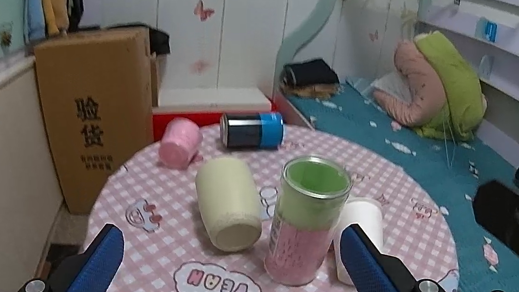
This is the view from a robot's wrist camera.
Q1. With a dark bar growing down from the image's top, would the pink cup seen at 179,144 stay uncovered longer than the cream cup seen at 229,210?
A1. no

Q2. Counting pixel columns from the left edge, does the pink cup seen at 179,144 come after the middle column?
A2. no

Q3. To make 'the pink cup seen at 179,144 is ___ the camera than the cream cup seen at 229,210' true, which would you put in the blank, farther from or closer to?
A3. farther from

